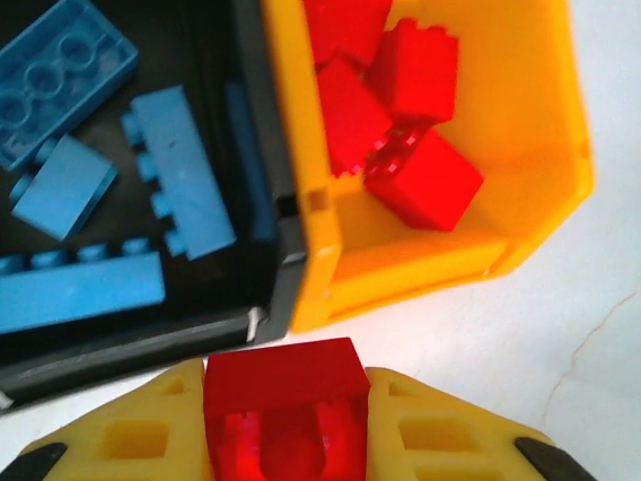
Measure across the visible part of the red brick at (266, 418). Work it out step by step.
Real size ≈ 2.7 cm
Edge pixels: (204, 418), (367, 418)
Size in the image = 367 - 204 = 163 px
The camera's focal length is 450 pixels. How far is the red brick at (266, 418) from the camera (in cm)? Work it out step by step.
Depth = focal length × real size / size in the image = 450 × 2.7 / 163 = 7.5 cm
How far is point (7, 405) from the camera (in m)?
0.152
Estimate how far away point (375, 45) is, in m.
0.206
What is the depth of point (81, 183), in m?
0.159
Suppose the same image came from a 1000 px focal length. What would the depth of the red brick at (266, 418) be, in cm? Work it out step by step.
Depth = focal length × real size / size in the image = 1000 × 2.7 / 163 = 16.6 cm
